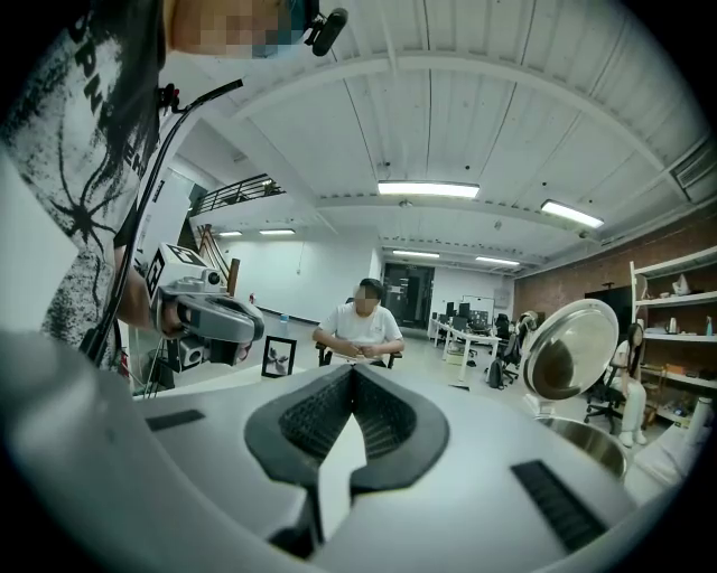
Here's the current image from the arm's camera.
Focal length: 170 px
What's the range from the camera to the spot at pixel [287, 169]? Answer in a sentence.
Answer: The distance between the lens and the spot at pixel [287, 169] is 7.1 ft.
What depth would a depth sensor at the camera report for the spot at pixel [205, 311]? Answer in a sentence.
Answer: The spot at pixel [205, 311] lies at roughly 0.4 ft from the camera.
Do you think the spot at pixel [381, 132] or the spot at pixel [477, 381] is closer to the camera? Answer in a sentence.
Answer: The nearer to the camera, of the spot at pixel [381, 132] and the spot at pixel [477, 381], is the spot at pixel [381, 132].
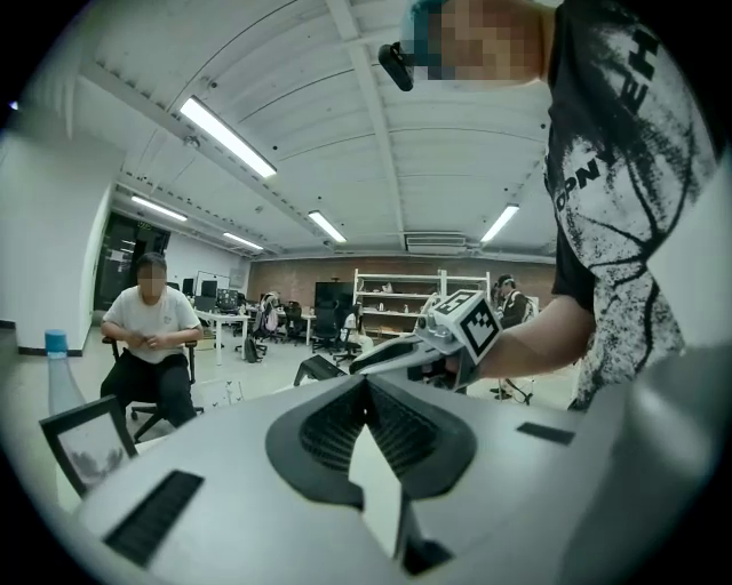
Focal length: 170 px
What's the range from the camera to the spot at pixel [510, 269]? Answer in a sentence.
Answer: The distance between the lens and the spot at pixel [510, 269] is 11.5 ft.
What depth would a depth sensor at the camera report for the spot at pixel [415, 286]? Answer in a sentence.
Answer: The spot at pixel [415, 286] lies at roughly 13.2 ft from the camera.
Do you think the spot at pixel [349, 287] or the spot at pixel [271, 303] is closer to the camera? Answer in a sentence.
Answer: The nearer to the camera, of the spot at pixel [349, 287] and the spot at pixel [271, 303], is the spot at pixel [271, 303].
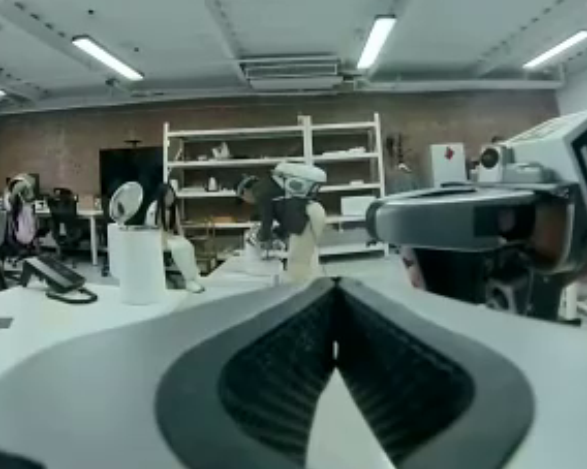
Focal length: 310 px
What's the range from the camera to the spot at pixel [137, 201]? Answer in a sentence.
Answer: The distance between the lens and the spot at pixel [137, 201] is 3.4 ft.
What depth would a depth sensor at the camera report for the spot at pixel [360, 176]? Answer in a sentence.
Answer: The spot at pixel [360, 176] lies at roughly 14.3 ft from the camera.
